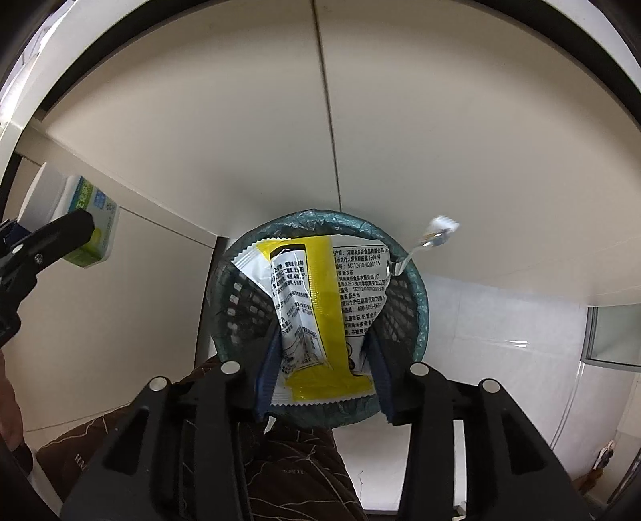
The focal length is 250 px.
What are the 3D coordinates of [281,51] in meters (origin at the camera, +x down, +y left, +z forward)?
(-0.114, 0.024, 0.097)

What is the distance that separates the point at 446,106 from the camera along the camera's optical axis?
111 mm

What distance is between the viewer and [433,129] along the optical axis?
136 mm

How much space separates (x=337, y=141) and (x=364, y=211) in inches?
5.64

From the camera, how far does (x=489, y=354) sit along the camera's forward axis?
0.71 m

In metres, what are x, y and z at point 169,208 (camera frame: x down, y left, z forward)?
(-0.126, 0.376, 0.495)

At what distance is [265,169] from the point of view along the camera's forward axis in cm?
25.0

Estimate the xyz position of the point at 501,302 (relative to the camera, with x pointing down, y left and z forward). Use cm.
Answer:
(15.3, -63.9, 73.1)

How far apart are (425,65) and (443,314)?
79.6cm

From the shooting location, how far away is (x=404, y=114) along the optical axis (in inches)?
5.13

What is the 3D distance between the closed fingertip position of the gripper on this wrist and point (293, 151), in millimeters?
159

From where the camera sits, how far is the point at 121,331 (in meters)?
0.40

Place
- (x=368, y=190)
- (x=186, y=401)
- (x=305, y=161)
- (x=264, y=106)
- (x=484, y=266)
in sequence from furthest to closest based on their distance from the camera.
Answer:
(x=484, y=266) → (x=368, y=190) → (x=305, y=161) → (x=264, y=106) → (x=186, y=401)

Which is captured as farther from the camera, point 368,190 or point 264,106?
point 368,190

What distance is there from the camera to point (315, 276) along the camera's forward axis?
4.05 inches

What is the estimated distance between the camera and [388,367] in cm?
8.1

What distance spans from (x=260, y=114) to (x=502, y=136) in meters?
0.17

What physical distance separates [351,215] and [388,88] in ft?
0.63

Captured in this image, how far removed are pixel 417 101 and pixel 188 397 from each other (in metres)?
0.18

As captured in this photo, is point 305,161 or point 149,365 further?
point 149,365

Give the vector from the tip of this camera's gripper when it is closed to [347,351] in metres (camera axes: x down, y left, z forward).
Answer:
(0.003, -0.008, -0.027)

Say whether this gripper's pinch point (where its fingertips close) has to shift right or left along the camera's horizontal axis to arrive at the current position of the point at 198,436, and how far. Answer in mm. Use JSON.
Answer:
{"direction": "left", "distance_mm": 35}

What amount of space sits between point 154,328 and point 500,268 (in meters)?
0.83

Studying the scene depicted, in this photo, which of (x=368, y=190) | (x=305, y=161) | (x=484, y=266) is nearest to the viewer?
(x=305, y=161)

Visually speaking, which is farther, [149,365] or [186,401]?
[149,365]

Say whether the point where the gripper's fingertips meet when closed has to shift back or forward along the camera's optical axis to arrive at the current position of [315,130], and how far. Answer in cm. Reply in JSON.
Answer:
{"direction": "forward", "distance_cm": 4.0}

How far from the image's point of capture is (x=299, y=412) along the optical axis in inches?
10.22
